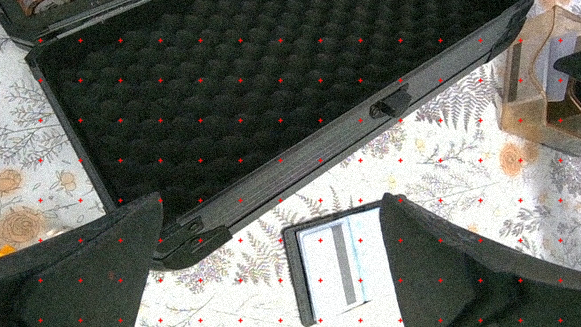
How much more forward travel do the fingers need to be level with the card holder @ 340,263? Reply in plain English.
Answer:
For the fingertips to be even with the card holder @ 340,263, the arm must advance 3.6 in.
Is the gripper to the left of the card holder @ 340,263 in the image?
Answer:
yes
